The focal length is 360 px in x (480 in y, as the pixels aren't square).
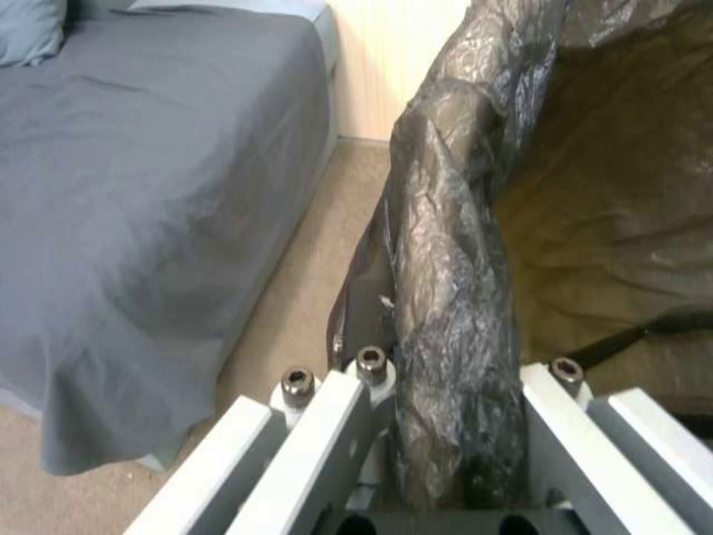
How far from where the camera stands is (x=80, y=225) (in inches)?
16.32

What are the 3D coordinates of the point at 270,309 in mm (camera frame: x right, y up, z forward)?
(-170, -54, 715)

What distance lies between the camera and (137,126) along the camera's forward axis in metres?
0.55

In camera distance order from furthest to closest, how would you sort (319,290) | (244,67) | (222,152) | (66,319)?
1. (319,290)
2. (244,67)
3. (222,152)
4. (66,319)

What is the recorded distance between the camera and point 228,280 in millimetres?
536

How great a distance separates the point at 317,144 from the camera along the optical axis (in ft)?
2.59

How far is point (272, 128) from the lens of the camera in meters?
0.61

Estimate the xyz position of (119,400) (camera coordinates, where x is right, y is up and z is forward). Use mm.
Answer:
(-255, -102, 388)

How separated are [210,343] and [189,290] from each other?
0.07 metres

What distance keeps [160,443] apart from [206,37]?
1.947 ft

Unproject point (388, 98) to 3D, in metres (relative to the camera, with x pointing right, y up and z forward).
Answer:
(0.079, 0.334, 0.935)

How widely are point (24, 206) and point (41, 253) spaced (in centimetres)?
9.8

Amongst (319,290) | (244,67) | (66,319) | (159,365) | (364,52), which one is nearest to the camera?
(66,319)

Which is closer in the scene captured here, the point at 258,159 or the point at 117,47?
the point at 258,159

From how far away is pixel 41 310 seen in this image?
0.35 meters

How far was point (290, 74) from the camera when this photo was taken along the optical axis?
66.0 cm

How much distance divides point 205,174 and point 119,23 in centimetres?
59.4

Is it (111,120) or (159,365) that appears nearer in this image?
(159,365)

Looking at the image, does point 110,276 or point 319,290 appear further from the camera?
point 319,290

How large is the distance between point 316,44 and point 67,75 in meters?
0.47

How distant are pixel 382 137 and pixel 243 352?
58.2 centimetres

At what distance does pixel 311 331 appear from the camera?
2.230 feet

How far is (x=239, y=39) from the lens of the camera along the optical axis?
2.354 ft
